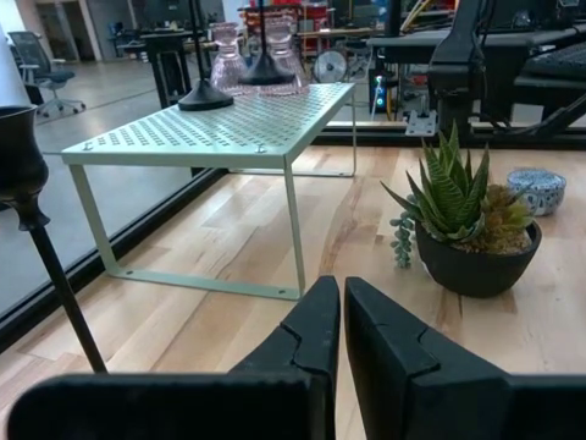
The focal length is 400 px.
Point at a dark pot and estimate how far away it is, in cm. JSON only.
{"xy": [474, 274], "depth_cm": 33.1}
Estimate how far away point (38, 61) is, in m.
3.355
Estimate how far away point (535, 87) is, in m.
0.923
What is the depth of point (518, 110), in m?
1.008
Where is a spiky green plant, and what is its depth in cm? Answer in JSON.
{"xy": [449, 194], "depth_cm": 32.8}
